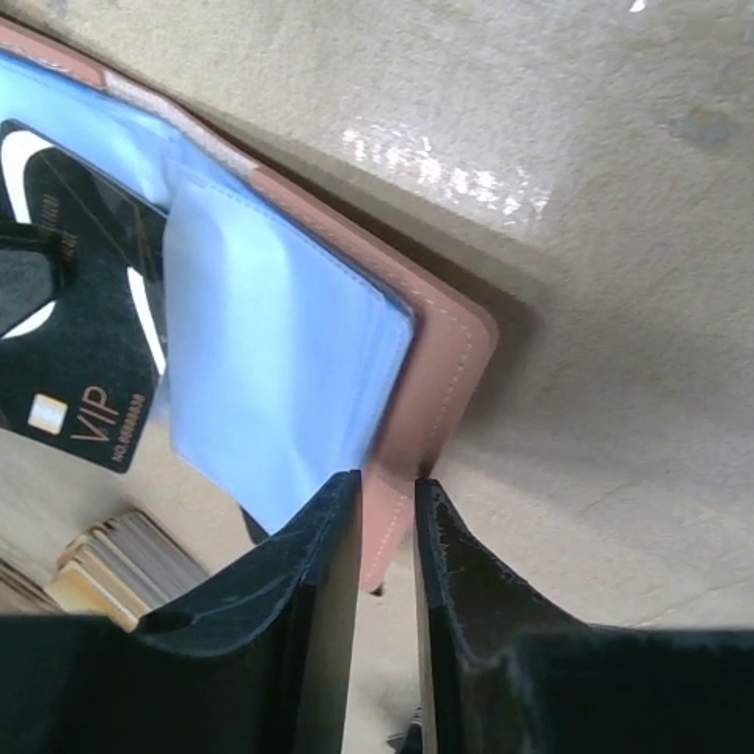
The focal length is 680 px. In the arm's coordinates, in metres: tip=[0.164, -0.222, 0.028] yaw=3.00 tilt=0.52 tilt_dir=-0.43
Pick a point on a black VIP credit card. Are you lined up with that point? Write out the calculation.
Black VIP credit card: pixel (58, 384)
Where the gripper would land: (404, 471)
Gap right in the picture ≈ -0.100 m
Gap up in the picture ≈ -0.005 m, after correcting for the viewing angle (in raw pixels, the point is above the landing spot)
Picture right, in the arm's axes = (cos(yaw), sin(yaw)) = (cos(3.00), sin(3.00)) = (-0.990, 0.141)
Picture up, in the arm's axes = (-sin(yaw), cos(yaw)) = (-0.141, -0.990)
Move = gap right · picture right + gap up · picture up = -0.100 · (-0.990, 0.141) + (-0.005) · (-0.141, -0.990) = (0.100, -0.009) m
Goal = tip + move = (0.164, -0.222) + (0.100, -0.009) = (0.264, -0.231) m
Distance to move = √(0.100² + (-0.009)²) = 0.100 m
Lined up (within 0.02 m)? 0.100 ≥ 0.02, so no
